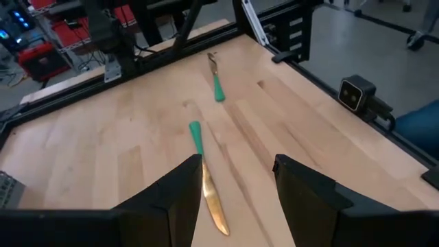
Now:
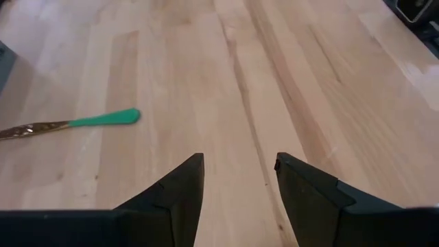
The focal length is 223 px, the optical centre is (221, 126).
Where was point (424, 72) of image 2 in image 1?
[378, 148]
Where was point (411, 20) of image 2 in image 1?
[354, 109]
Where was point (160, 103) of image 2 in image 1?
hidden
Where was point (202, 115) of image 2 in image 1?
[212, 218]
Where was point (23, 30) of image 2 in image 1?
[31, 160]
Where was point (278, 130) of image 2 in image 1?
[281, 220]
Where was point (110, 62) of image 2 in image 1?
[119, 179]
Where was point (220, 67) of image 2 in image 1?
[218, 170]
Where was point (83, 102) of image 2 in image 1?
hidden
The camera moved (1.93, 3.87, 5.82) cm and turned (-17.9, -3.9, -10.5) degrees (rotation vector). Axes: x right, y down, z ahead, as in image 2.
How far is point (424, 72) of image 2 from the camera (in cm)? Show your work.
Same point in image 1: (378, 148)
Lens distortion: small
Corrected for the turn = (378, 148) rotated by (17.9, 3.9, 10.5) degrees = (401, 109)
Parallax in y = 109 - 72 = 37 px
Pixels from centre = 109 - 126 = -17 px
Depth = (focal length × move down - pixels from centre × move ahead) / parallax = (223 × 3.87 - (-17) × 5.82) / 37 = (863.01 - (-98.94)) / 37 = 961.95 / 37 = 26.0 cm
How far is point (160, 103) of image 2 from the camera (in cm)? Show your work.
Same point in image 1: hidden, so can't triangulate
Estimated depth ≈ 29.6 cm
